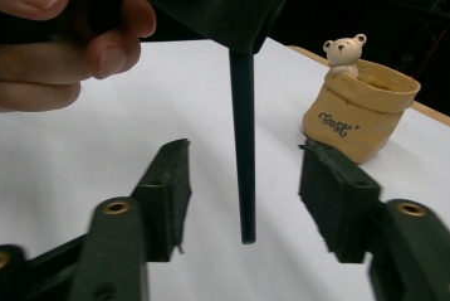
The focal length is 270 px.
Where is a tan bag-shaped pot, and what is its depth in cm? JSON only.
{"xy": [351, 120], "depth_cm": 24.1}
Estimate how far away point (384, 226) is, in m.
0.067
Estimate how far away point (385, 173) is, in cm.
25.8
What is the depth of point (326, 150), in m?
0.090
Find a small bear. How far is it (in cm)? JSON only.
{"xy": [343, 48], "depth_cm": 23.0}
